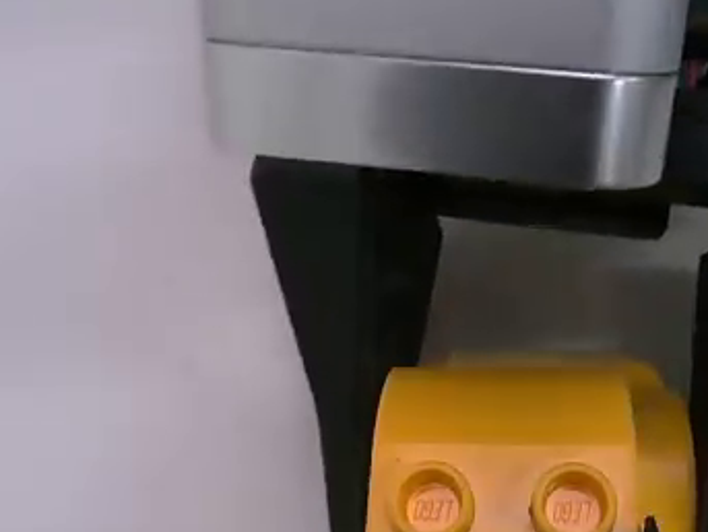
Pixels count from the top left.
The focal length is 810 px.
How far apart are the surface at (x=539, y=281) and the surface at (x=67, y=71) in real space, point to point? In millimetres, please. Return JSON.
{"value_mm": 158}
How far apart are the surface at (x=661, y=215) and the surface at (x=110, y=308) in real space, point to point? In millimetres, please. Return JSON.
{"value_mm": 135}
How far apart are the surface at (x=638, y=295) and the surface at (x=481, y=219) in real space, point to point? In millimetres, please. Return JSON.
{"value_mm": 47}
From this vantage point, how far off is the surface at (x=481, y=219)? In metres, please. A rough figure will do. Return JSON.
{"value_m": 0.17}
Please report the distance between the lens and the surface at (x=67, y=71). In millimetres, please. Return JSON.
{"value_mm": 259}
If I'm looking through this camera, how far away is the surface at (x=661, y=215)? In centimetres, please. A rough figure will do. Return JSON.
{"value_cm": 16}
